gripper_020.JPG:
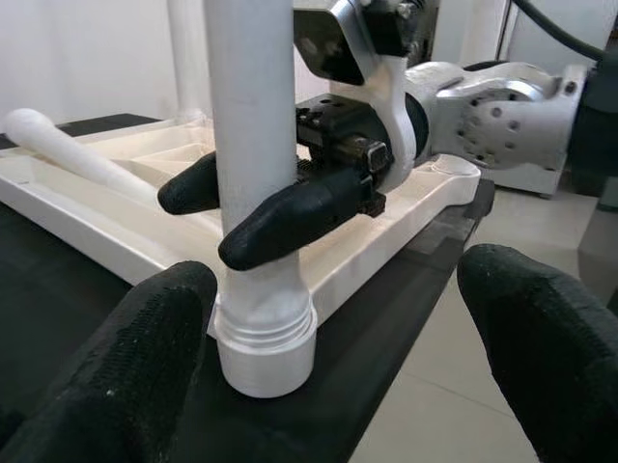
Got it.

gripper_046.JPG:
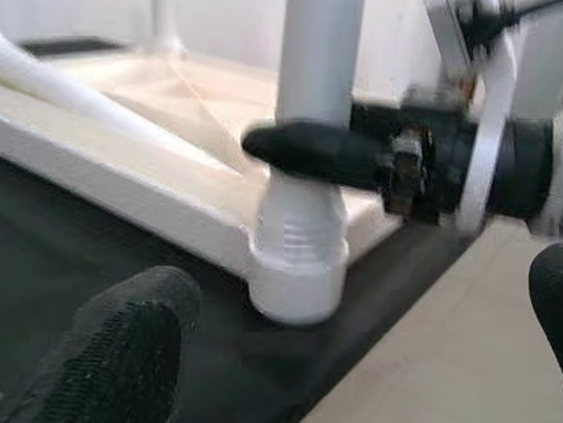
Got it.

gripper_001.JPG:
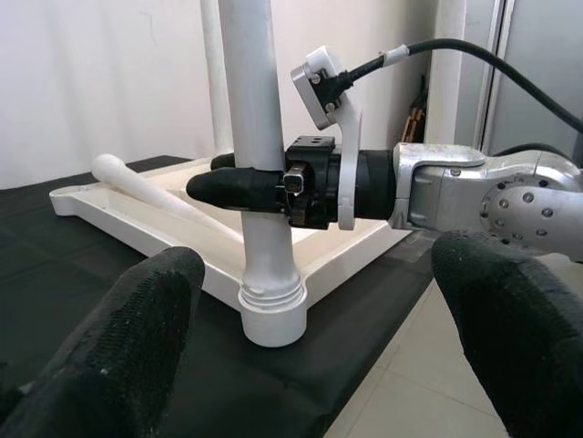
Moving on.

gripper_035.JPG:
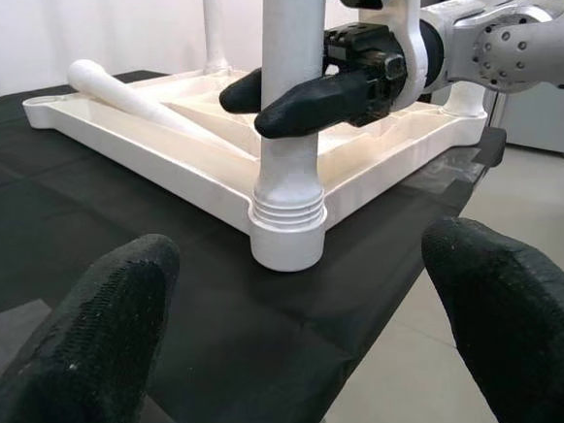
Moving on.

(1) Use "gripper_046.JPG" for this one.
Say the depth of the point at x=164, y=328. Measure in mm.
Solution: 84 millimetres
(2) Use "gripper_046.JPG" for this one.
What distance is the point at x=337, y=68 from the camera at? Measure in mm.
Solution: 238 millimetres
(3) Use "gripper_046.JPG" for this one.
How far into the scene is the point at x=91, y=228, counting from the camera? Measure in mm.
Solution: 397 millimetres
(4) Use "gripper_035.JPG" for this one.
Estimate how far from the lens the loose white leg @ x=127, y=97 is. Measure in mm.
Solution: 473 millimetres
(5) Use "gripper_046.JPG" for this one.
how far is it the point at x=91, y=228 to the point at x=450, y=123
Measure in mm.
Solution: 271 millimetres
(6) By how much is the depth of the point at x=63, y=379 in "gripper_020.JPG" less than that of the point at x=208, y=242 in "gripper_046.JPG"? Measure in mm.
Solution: 281 millimetres
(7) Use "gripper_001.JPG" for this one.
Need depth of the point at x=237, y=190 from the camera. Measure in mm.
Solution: 233 millimetres
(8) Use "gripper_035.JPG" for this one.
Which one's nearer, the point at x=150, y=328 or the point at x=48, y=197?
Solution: The point at x=150, y=328
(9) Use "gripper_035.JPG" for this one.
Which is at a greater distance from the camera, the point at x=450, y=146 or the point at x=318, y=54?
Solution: The point at x=450, y=146
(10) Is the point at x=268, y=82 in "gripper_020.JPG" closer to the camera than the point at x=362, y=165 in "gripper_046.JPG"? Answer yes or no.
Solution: Yes
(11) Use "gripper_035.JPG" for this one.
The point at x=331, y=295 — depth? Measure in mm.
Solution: 261 millimetres
